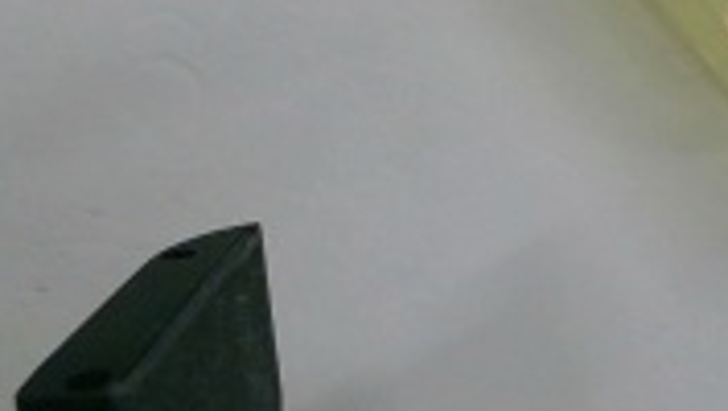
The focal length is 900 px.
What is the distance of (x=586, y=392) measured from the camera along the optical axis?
0.146 meters

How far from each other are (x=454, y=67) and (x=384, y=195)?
0.124ft

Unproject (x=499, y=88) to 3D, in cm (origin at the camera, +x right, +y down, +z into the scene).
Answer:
(2.8, -2.4, 18.4)

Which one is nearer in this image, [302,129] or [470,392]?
[470,392]

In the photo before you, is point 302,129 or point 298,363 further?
point 302,129

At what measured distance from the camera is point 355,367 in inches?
5.45

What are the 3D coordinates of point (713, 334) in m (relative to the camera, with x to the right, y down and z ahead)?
(0.067, 0.024, 0.161)

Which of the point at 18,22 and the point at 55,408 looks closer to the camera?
the point at 55,408

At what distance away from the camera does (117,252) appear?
5.52 inches

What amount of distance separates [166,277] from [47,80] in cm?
7.5

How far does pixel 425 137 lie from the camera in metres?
0.171

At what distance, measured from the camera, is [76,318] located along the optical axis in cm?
13.2

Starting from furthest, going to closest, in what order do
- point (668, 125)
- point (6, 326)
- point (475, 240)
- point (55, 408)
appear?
1. point (668, 125)
2. point (475, 240)
3. point (6, 326)
4. point (55, 408)

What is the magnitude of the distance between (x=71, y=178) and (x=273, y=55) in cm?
4.5

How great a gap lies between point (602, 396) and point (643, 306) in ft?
0.076

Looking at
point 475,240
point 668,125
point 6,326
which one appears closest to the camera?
point 6,326

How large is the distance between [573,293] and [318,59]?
0.065 m

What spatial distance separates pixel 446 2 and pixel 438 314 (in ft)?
0.251

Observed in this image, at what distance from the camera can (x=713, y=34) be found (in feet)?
0.708

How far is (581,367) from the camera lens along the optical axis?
0.149m

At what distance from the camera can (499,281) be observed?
0.156m

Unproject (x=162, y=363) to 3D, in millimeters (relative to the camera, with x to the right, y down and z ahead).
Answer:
(-17, 14, 78)

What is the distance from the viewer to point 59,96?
0.154 meters
